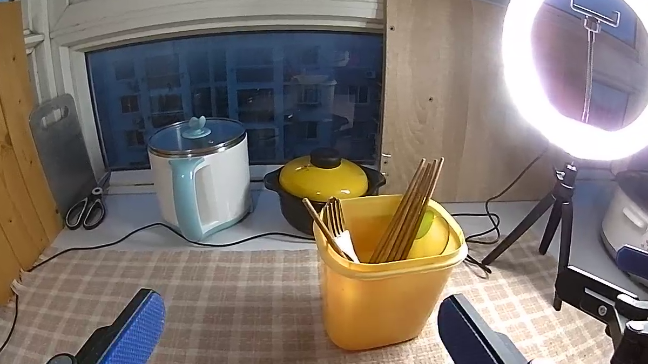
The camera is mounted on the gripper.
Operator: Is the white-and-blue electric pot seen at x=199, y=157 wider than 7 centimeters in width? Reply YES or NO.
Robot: YES
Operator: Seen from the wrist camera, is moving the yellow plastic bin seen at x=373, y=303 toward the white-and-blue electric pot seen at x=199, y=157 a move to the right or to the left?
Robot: left
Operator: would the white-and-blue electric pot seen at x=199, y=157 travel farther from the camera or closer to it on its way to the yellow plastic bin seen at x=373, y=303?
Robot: closer
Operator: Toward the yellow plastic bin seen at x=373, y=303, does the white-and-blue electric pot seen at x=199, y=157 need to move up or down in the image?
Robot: down
